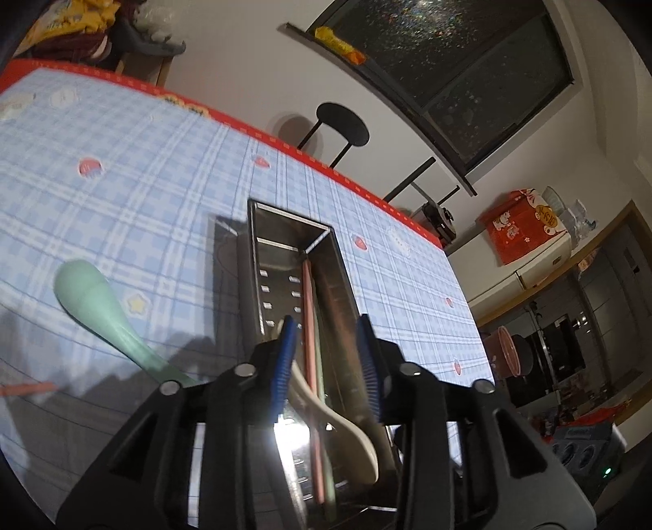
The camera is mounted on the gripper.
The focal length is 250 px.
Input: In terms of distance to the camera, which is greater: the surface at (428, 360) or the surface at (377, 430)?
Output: the surface at (428, 360)
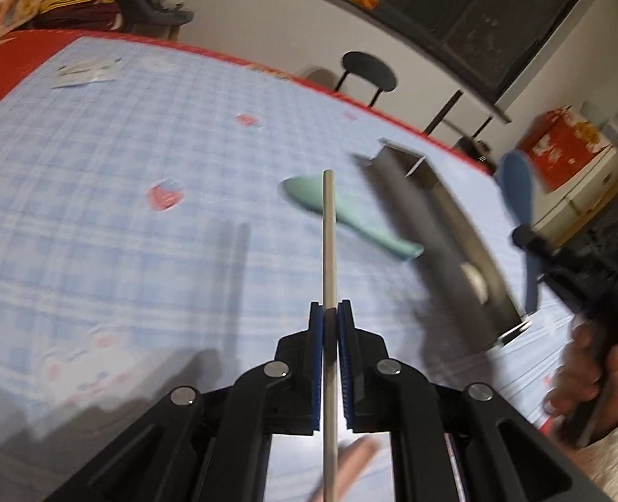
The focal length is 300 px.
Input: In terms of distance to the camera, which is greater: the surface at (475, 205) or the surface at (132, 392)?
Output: the surface at (475, 205)
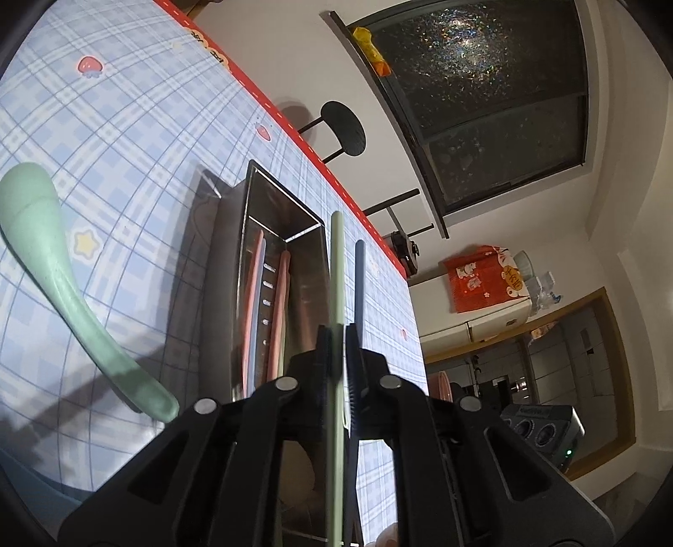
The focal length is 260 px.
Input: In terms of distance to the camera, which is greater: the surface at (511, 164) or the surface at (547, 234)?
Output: the surface at (547, 234)
